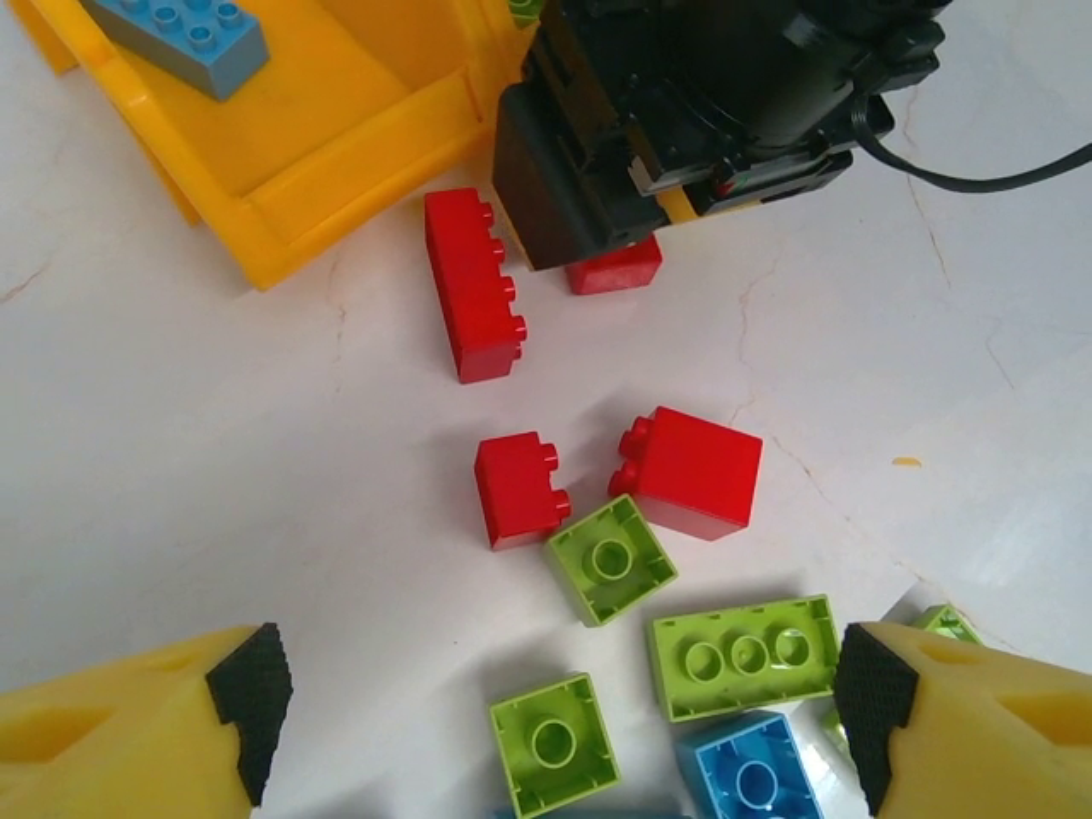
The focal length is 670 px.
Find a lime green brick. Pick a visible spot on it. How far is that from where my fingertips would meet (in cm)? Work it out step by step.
Where the fingertips would meet: at (558, 658), depth: about 9.4 cm
Lime green brick: at (551, 734), depth: about 19.8 cm
Forward = object depth - fingertip depth = 19.8 - 9.4 = 10.4 cm
Right of the fingertips: about 0.0 cm
Down from the fingertips: about 6.2 cm
Distance = sqrt(forward^2 + right^2 + down^2) = sqrt(10.4^2 + 0.0^2 + 6.2^2) = 12.1 cm
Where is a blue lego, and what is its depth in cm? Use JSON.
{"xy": [207, 41], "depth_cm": 25.5}
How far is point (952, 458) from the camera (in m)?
0.273
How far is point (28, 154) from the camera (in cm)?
25.7
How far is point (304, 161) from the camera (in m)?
0.223
